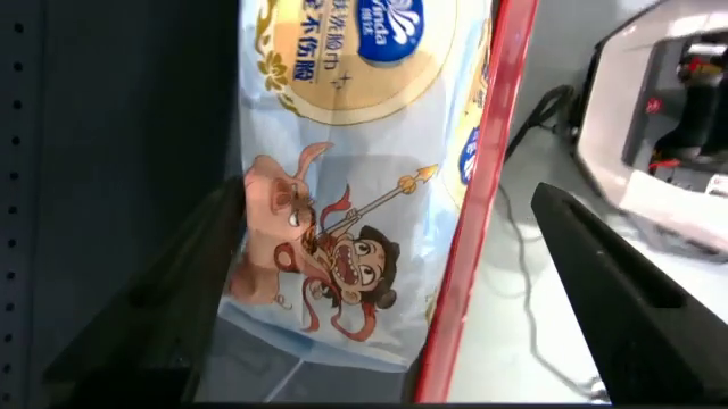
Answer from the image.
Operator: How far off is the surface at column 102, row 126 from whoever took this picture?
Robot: 26.0 cm
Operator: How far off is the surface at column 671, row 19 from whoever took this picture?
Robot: 75.6 cm
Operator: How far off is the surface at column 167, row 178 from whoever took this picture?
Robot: 25.5 cm
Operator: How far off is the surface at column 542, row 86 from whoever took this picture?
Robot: 97.6 cm
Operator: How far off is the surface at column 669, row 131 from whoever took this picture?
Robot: 77.9 cm
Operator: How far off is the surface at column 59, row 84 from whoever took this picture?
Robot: 26.0 cm
